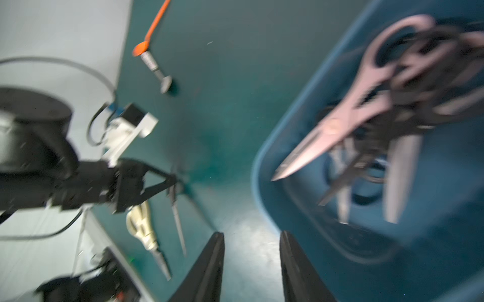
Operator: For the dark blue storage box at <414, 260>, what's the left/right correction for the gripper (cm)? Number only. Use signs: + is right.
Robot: 15.3
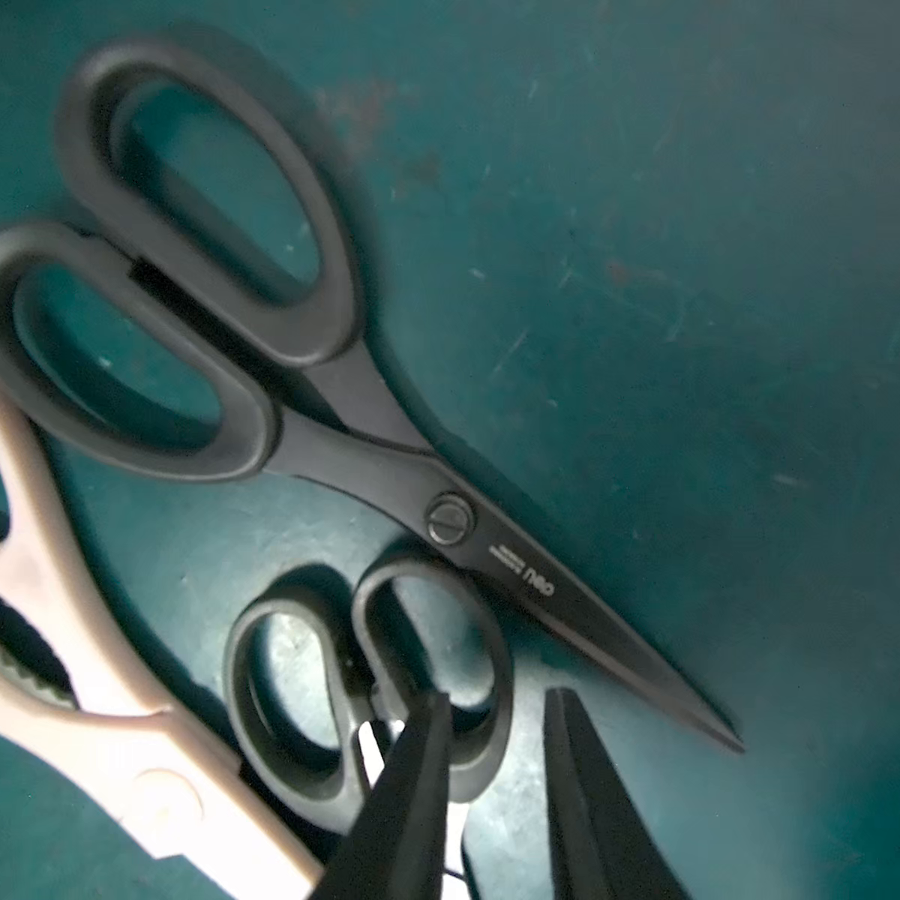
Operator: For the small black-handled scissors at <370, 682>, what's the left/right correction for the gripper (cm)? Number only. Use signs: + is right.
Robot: -2.4
